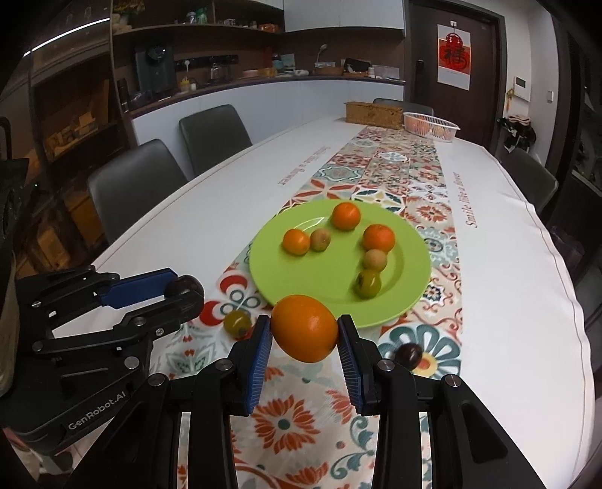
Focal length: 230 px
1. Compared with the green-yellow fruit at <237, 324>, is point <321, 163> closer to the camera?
No.
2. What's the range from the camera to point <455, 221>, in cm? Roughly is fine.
~35 cm.
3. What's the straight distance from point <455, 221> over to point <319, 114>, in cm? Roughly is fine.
~191 cm.
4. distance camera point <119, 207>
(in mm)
~627 mm.
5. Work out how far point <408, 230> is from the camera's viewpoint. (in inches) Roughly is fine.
~12 in.
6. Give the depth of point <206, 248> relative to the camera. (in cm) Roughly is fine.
~33 cm.
